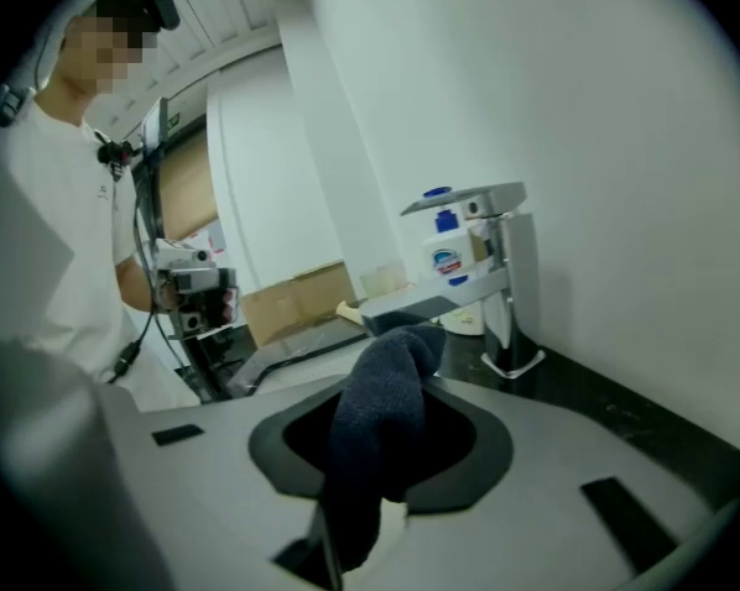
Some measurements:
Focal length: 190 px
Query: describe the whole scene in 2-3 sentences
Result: A grey gripper with a dark opening fills the lower part of the fisheye view, with a dark blue fabric item in front of it. Behind it a chrome faucet and a white pump bottle with a blue top stand on a black counter by a white wall, with a cardboard box further back. On the left, a person in a white t-shirt with cables and gear on them is holding a device.
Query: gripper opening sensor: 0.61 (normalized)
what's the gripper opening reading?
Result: 0.61 (normalized)
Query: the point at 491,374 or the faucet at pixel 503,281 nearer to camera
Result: The faucet at pixel 503,281.
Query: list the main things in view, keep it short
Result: Gripper, dark cloth, faucet, pump bottle, cardboard box, person
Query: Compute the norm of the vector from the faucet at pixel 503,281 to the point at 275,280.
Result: 105.8 centimeters.
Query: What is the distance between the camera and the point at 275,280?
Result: 97.2 centimeters.
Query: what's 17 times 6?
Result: 102
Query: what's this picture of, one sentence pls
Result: A wide-angle wrist-camera view of a dark cloth item at the gripper, with a counter, a chrome faucet and a person in a white shirt beyond it.
